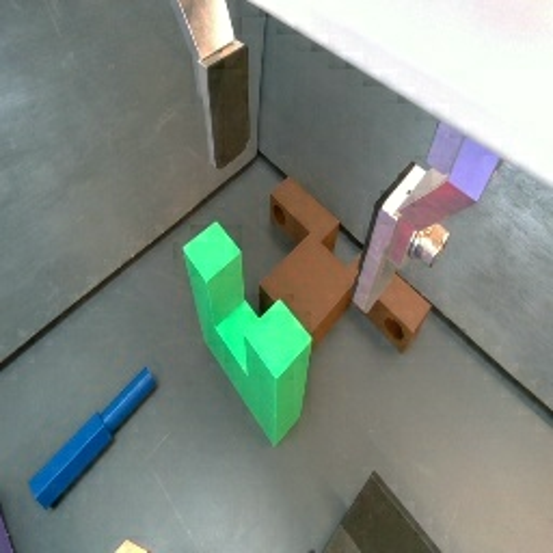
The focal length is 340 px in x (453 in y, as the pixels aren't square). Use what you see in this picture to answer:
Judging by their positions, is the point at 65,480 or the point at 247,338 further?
the point at 65,480

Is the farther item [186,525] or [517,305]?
[517,305]

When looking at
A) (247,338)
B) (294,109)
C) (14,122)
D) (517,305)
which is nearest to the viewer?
(247,338)

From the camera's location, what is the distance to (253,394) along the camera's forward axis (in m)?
0.251

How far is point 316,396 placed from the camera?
0.292 metres

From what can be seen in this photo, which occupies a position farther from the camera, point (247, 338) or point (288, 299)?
point (288, 299)

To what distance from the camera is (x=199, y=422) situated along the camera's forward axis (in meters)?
0.282

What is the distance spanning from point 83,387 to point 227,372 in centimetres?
12.9

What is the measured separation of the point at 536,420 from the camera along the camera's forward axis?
11.10 inches

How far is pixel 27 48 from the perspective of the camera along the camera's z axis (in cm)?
29.7

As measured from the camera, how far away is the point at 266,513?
0.251 meters

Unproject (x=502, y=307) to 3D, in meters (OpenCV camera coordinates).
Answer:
(0.195, 0.018, 0.281)

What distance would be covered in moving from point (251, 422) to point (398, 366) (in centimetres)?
13.7

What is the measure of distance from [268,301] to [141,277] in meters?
0.140

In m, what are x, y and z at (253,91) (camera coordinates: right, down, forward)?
(-0.020, -0.171, 0.411)

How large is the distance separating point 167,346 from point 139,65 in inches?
8.64

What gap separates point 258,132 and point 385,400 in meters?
0.284

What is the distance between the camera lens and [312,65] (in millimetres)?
339

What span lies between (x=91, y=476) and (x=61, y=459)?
26mm

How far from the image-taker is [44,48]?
0.304m

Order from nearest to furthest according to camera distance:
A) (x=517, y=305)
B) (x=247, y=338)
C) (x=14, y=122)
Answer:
(x=247, y=338) < (x=517, y=305) < (x=14, y=122)

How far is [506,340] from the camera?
11.41 inches

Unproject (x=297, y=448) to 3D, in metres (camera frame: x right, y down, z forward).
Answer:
(0.022, 0.102, 0.272)
